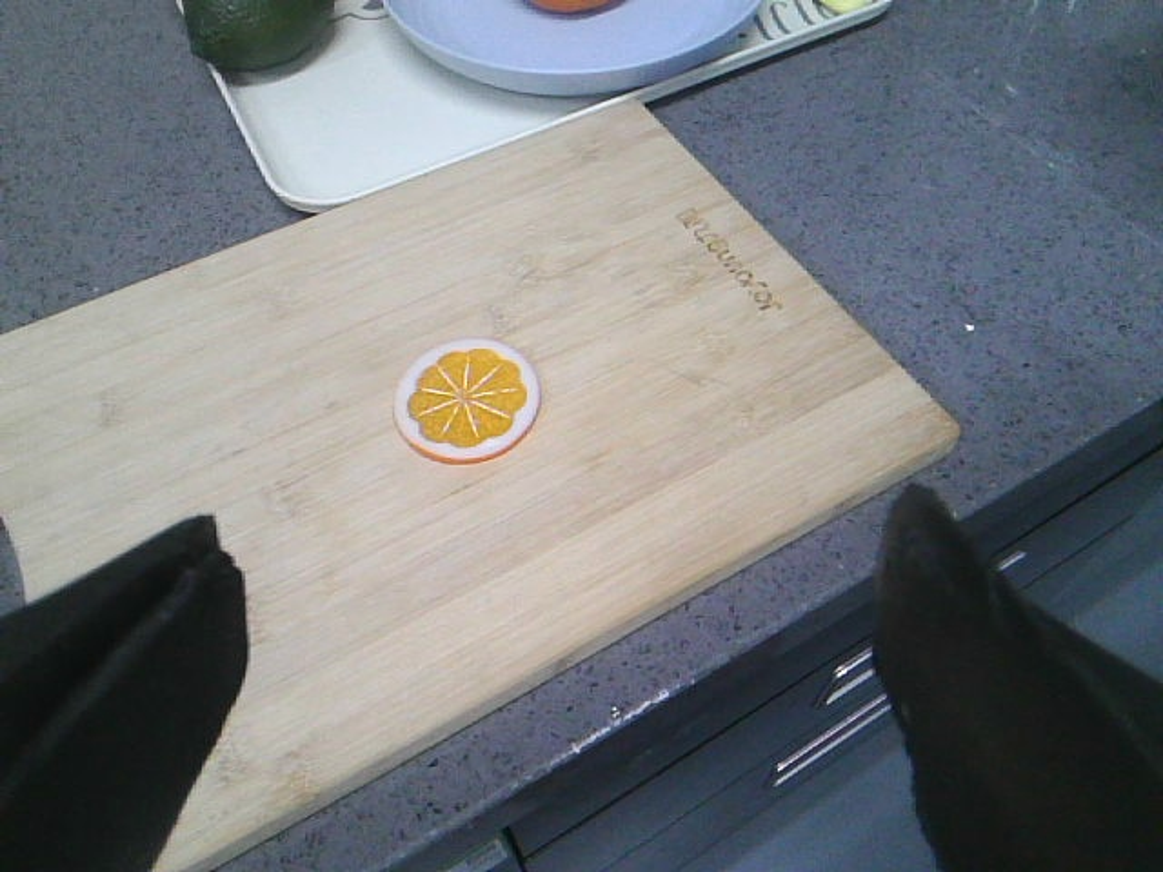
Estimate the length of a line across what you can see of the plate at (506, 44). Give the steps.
True span ≈ 16.6 cm
Edges: (418, 48), (729, 48)
Span in pixels = 729 - 418 = 311 px
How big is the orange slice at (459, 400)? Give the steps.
True span ≈ 5.6 cm
Edges: (395, 400), (538, 400)
Span in pixels = 538 - 395 = 143 px
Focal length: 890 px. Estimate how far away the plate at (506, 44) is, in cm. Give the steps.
Distance = focal length × true span / span in pixels = 890 × 16.6 / 311 = 47.5 cm
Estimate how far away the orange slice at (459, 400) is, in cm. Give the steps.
Distance = focal length × true span / span in pixels = 890 × 5.6 / 143 = 34.9 cm
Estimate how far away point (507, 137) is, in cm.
46.1
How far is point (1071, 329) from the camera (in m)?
0.372
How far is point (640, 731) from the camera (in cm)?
30.2
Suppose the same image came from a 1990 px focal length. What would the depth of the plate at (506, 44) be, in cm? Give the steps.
Distance = focal length × true span / span in pixels = 1990 × 16.6 / 311 = 106.2 cm
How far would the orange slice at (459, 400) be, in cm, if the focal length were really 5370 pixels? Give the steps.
Distance = focal length × true span / span in pixels = 5370 × 5.6 / 143 = 210.3 cm
